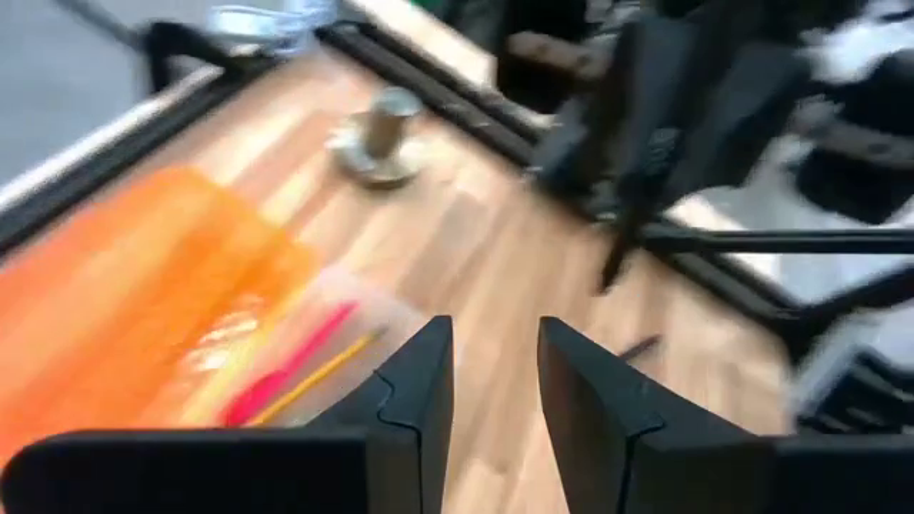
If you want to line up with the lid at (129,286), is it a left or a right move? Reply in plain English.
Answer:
To line up with the lid at (129,286), the gripper must shift left.
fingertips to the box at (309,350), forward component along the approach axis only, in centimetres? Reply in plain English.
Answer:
In the pointing direction, the distance still to close between the jaws and the box at (309,350) is 21.8 centimetres.
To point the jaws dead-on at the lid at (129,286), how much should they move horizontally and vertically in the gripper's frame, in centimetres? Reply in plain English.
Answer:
The in-plane displacement from the gripper axis to the lid at (129,286) amounts to 24.4 centimetres to the left and 7.2 centimetres down.
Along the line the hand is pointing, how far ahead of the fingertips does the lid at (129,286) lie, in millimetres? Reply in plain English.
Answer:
For the fingertips to be even with the lid at (129,286), the arm must advance 200 millimetres.
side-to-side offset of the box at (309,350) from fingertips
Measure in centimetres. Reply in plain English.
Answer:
Lining my fingers up with the box at (309,350) takes a sideways move of 12.9 centimetres to the left.
